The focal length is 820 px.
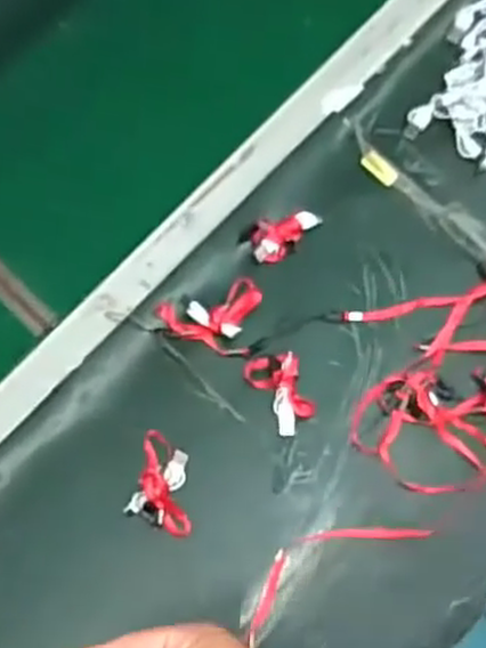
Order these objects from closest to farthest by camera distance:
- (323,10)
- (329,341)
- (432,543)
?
1. (432,543)
2. (329,341)
3. (323,10)

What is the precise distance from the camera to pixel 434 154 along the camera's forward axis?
2.651ft

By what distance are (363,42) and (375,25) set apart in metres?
0.021

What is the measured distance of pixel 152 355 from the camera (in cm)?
74.1

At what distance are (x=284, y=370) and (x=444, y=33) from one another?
0.365 metres

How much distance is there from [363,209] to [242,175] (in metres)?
0.115

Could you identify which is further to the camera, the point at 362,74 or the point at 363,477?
the point at 362,74

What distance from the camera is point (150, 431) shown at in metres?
0.717

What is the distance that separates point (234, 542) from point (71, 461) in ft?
0.516

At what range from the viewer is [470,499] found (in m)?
0.685

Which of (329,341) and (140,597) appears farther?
(329,341)

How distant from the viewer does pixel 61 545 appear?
2.266 feet

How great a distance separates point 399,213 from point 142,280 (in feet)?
0.806

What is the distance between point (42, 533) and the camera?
0.692 meters

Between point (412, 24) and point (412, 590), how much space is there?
534 mm

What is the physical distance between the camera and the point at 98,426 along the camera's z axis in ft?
2.341

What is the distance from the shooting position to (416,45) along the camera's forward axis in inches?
32.95

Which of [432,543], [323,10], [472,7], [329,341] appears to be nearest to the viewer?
[432,543]

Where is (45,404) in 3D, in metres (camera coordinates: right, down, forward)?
(-0.172, 0.072, 0.721)

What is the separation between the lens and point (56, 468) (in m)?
0.704

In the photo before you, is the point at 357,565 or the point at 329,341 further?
the point at 329,341

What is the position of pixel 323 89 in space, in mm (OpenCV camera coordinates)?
(76, -212, 821)

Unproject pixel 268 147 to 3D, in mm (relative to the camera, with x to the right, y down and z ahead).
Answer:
(24, -156, 801)
